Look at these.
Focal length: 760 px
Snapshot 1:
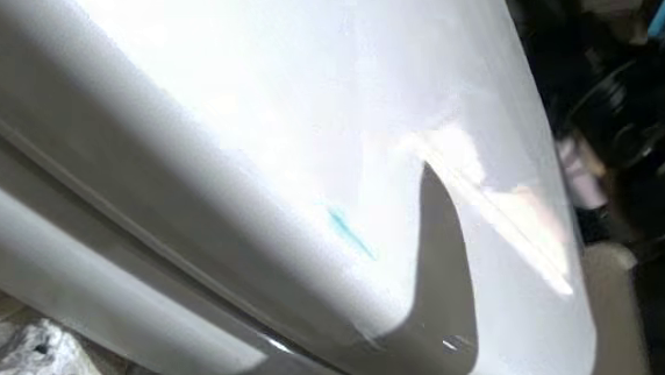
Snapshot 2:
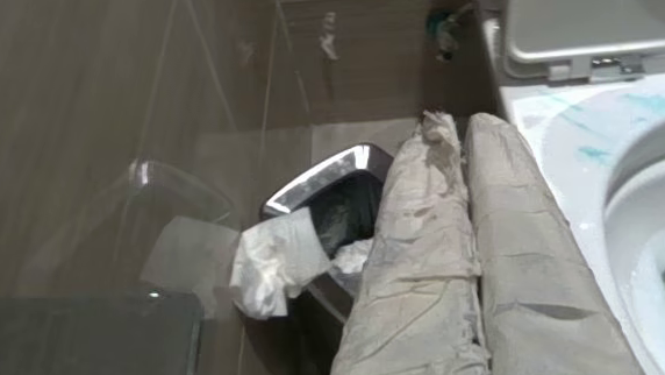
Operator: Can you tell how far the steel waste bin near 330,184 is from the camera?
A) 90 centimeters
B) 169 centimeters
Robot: A
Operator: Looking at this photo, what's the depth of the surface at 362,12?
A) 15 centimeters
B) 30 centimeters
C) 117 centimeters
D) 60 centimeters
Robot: C
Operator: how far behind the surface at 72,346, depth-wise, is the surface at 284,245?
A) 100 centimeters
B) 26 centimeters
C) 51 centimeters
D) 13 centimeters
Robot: C
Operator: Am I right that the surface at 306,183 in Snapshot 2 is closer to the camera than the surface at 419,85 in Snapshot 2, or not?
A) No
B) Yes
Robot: B
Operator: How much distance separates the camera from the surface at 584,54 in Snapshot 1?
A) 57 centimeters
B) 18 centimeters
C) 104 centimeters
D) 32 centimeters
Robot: A
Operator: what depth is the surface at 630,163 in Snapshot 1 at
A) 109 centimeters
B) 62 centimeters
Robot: B
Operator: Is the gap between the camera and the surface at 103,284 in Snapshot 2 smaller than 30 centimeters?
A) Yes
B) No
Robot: B
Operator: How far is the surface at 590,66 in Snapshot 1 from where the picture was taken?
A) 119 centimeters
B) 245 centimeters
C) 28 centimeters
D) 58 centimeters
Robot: D
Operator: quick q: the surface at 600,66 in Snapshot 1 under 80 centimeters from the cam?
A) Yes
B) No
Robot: A
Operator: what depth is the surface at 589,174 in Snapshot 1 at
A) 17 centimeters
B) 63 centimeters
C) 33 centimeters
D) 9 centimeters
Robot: B
